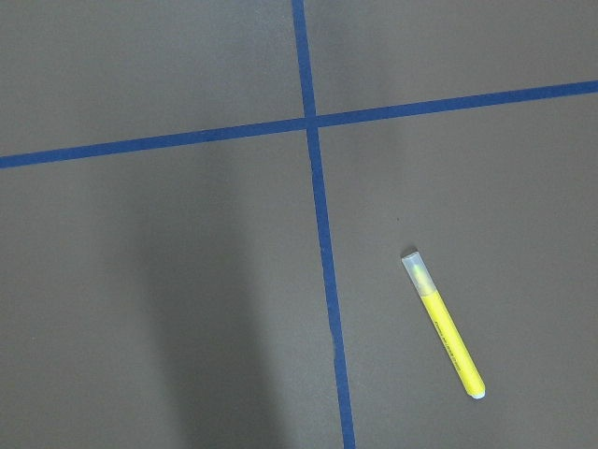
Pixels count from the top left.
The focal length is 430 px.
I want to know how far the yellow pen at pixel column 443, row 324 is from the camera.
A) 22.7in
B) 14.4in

B

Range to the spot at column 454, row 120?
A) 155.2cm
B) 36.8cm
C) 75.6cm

B

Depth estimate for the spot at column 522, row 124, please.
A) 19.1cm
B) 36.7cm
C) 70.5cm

B

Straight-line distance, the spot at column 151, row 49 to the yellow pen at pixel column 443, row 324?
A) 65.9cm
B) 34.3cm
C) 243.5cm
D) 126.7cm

B

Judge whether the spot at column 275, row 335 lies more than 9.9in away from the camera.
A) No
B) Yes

B

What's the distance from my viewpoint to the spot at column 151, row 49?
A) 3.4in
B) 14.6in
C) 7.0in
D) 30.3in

B

